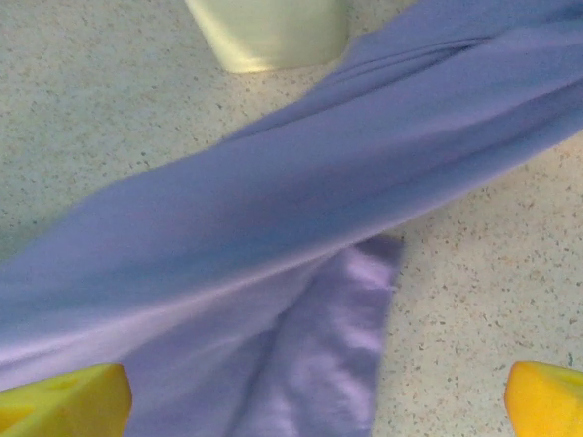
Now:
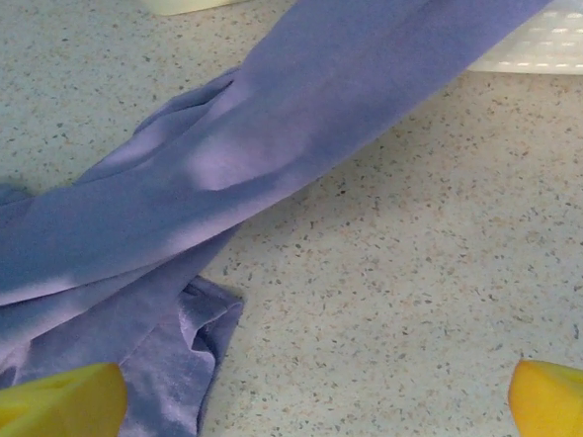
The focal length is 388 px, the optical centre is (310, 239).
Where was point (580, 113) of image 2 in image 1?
[579, 175]
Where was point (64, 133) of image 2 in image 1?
[147, 161]
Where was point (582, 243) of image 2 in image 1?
[578, 284]
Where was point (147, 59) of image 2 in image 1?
[220, 106]
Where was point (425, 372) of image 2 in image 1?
[437, 383]
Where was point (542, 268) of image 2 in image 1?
[542, 302]
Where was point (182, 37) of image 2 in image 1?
[249, 90]
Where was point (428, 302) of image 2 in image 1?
[442, 323]
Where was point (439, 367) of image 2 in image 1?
[449, 380]
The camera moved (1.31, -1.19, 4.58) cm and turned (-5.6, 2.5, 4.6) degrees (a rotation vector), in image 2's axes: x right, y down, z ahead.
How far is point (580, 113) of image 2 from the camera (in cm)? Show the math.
In image 1: (579, 175)
Lens distortion: small
Without the rotation = (579, 175) rotated by (5.6, -2.5, -4.6) degrees = (553, 117)
Parallax in x = 553 − 580 = -27 px
Pixels from centre = 553 − 310 = 243 px
Depth = (focal length × move right − pixels from centre × move ahead) ÷ parallax = (388 × 1.31 − 243 × 4.58) ÷ (-27) = (508.28 − 1112.94) ÷ (-27) = -604.66 ÷ (-27) = 22.4 cm
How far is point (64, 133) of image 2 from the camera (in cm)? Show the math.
In image 1: (147, 161)
Lens distortion: small
Without the rotation = (147, 161) rotated by (5.6, -2.5, -4.6) degrees = (115, 133)
Parallax in x = 115 − 64 = 51 px
Pixels from centre = 115 − 310 = -195 px
Depth = (focal length × move right − pixels from centre × move ahead) ÷ parallax = (388 × 1.31 − (-195) × 4.58) ÷ 51 = (508.28 − (-893.1)) ÷ 51 = 1401.38 ÷ 51 = 27.5 cm
